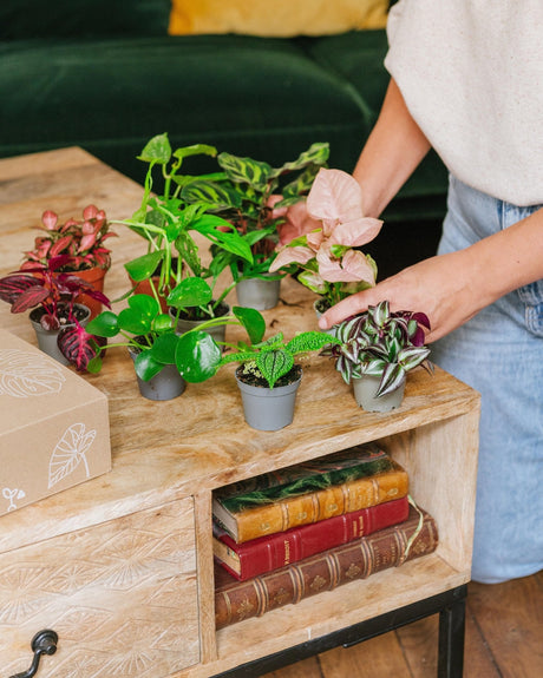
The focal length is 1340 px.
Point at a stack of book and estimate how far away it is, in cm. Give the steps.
Location: (312, 530)
Edge pixels: (215, 567), (406, 494)
Apparent size = sqrt((406 - 215)^2 + (567 - 494)^2) = 204 px
Actual size: about 21.4 cm
Distance = focal length * actual size / apparent size = 1340 * 21.4 / 204 = 140.6 cm
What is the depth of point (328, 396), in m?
1.360
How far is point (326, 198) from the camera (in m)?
1.367
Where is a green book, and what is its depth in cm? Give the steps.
Location: (305, 476)
Edge pixels: (217, 500), (387, 455)
Apparent size = sqrt((387 - 217)^2 + (500 - 455)^2) = 176 px
Actual size: about 18.6 cm
Distance = focal length * actual size / apparent size = 1340 * 18.6 / 176 = 141.6 cm
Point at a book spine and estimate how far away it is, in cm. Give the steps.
Location: (321, 571)
Edge pixels: (215, 609), (437, 531)
Apparent size = sqrt((437 - 215)^2 + (609 - 531)^2) = 235 px
Actual size: about 24.6 cm
Distance = focal length * actual size / apparent size = 1340 * 24.6 / 235 = 140.3 cm
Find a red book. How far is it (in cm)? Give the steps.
Location: (303, 539)
Edge pixels: (218, 560), (407, 511)
Apparent size = sqrt((407 - 218)^2 + (560 - 511)^2) = 195 px
Actual size: about 20.4 cm
Distance = focal length * actual size / apparent size = 1340 * 20.4 / 195 = 140.2 cm
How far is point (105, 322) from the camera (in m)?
1.297
